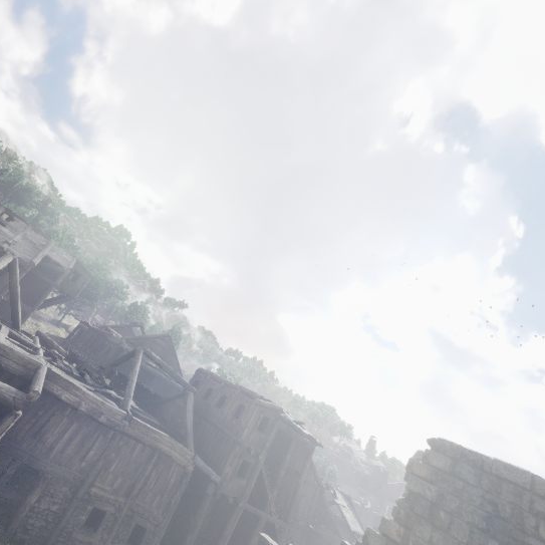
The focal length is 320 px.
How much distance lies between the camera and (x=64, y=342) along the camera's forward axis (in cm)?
3725

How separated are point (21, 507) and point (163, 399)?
10.8 meters

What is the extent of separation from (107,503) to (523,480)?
16664 millimetres

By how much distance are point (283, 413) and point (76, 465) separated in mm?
14019

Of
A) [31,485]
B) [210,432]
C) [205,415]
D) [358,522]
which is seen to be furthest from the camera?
[358,522]

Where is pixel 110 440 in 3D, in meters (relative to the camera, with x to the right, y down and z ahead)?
(-7.87, 8.07, 15.63)

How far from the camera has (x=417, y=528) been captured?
8.72 meters

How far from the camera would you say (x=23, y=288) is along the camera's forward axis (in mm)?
27890

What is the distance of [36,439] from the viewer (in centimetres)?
1376

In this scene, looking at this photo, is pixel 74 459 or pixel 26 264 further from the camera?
pixel 26 264

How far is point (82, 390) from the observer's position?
49.3 ft

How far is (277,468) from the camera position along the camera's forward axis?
998 inches

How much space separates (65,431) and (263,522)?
14.2 m

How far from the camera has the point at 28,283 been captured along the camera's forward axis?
28129 millimetres

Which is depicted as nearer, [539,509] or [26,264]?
[539,509]

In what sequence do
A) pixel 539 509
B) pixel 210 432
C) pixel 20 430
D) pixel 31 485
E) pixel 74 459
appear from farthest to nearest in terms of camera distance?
pixel 210 432 → pixel 31 485 → pixel 74 459 → pixel 20 430 → pixel 539 509

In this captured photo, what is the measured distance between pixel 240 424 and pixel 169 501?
5.75m

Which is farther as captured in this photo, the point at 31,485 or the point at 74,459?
the point at 31,485

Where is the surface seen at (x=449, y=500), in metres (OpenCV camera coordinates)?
(4.45, 5.77, 8.70)

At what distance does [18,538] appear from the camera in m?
13.2

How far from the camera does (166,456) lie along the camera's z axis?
17251mm

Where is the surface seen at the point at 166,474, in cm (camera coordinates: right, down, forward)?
(-566, 1057, 1724)

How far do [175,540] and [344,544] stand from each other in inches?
676
